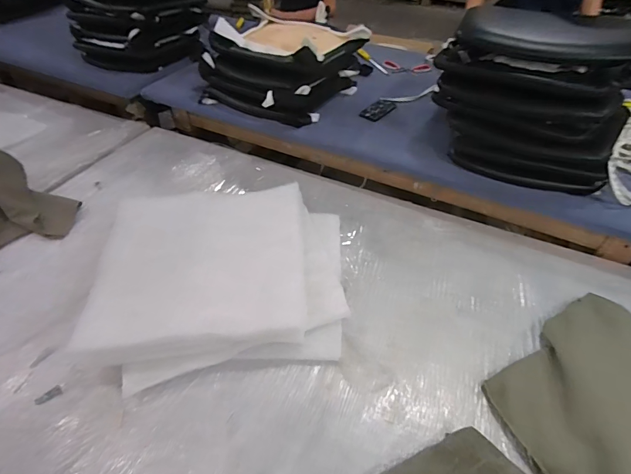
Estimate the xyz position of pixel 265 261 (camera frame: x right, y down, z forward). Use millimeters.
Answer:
(-135, 66, 1003)

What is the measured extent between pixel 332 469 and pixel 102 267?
0.720 metres

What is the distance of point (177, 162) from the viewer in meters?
1.380

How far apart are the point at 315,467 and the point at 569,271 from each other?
0.836 m

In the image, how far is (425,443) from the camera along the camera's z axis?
2.448 ft

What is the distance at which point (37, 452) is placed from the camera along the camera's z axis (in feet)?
2.410

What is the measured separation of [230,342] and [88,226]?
658mm

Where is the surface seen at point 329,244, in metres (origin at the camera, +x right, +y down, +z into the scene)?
(0.040, 0.021, 1.080)

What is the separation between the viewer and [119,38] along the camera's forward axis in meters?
1.548

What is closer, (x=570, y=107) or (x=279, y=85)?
(x=570, y=107)

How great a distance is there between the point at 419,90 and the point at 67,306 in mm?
1448

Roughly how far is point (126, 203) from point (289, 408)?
0.754m

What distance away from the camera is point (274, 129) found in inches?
54.66

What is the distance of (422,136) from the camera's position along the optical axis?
1.266 m

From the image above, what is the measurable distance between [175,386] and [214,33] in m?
1.195

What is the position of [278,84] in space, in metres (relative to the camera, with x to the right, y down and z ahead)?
(-0.129, -0.525, 1.274)

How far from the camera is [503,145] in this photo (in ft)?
3.565

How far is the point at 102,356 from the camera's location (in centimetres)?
83.2

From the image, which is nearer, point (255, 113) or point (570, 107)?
point (570, 107)

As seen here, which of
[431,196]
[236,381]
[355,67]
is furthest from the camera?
[355,67]

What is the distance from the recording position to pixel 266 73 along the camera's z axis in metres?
1.287

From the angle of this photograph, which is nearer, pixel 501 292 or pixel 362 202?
pixel 501 292

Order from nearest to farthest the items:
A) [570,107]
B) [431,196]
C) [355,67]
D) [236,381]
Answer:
[236,381]
[570,107]
[431,196]
[355,67]
